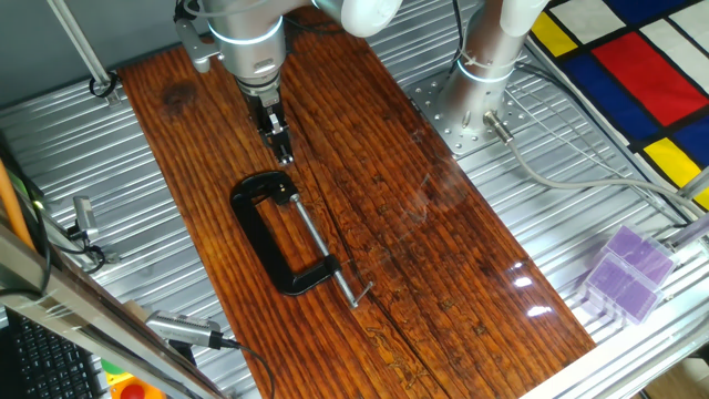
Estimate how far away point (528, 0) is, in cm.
89.0
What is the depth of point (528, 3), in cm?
90.0
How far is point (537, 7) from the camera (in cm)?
92.8
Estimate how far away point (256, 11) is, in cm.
64.4
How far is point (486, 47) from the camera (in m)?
1.005
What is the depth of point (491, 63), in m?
1.038
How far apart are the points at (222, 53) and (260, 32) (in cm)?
7.9
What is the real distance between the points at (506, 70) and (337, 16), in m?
0.548
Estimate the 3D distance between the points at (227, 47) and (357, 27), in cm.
18.9
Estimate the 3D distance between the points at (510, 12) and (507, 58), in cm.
13.7
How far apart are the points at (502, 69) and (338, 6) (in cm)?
53.9
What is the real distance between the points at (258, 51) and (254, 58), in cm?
1.2
